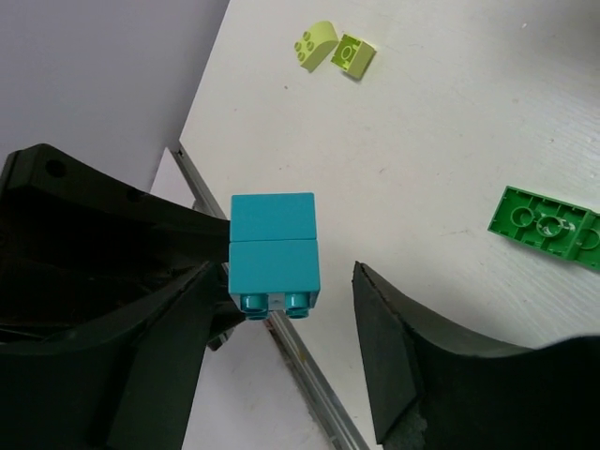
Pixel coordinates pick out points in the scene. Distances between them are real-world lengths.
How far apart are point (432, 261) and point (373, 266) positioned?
2.39 inches

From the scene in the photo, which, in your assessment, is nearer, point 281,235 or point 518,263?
point 281,235

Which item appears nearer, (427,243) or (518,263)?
(518,263)

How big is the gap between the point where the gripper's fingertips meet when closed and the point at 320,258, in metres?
0.253

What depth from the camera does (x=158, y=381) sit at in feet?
0.301

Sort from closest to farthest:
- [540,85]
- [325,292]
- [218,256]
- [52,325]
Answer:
1. [52,325]
2. [218,256]
3. [540,85]
4. [325,292]

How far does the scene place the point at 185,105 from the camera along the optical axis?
72.1cm

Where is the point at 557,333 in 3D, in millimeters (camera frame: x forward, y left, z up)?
(235, -167, -67)

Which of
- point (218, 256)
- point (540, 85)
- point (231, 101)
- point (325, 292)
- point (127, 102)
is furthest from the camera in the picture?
point (127, 102)

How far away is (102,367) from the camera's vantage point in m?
0.065

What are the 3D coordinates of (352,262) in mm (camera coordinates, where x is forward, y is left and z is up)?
(367, -52, -31)

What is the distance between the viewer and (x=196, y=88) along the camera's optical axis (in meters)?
0.709

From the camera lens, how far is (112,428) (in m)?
0.071

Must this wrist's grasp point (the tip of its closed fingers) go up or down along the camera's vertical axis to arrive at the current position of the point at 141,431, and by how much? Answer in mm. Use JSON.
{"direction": "down", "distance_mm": 29}

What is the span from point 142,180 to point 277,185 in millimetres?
434

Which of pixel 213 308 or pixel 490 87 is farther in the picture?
pixel 490 87

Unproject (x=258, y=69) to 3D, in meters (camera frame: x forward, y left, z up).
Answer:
(0.521, 0.060, 0.229)

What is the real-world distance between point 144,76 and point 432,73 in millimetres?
537

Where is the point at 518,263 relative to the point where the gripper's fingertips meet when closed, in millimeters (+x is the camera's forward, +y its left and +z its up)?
(105, -159, -7)

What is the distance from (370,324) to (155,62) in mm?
682

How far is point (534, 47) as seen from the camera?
25.8cm

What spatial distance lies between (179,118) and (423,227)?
58.7cm

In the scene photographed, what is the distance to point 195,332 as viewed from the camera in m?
0.122

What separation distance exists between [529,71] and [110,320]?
0.302 metres

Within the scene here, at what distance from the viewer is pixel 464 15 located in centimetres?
29.8

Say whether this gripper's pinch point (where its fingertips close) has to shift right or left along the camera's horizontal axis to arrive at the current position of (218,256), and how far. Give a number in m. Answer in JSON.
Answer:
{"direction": "left", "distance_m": 0.037}

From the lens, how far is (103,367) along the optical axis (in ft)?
0.216
